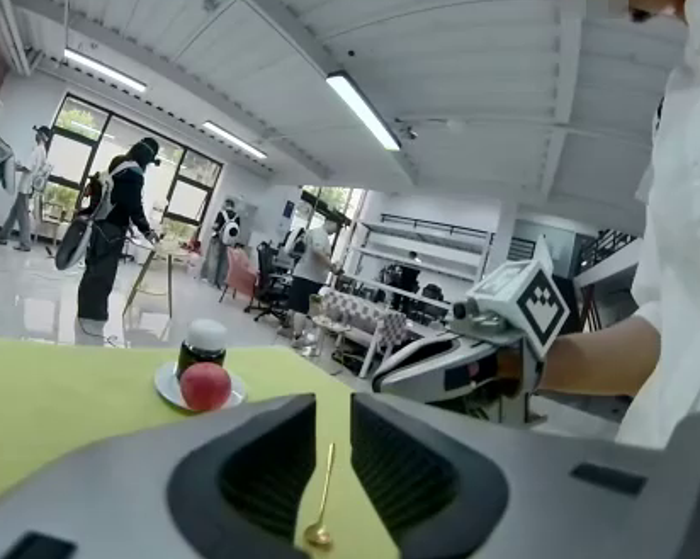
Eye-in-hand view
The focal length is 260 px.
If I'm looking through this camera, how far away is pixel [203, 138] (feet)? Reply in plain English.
Roughly 12.2 feet from the viewpoint.
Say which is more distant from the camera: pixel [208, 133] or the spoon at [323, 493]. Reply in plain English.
Pixel [208, 133] is the farther one.
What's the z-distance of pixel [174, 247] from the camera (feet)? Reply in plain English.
Looks like 7.0 feet.
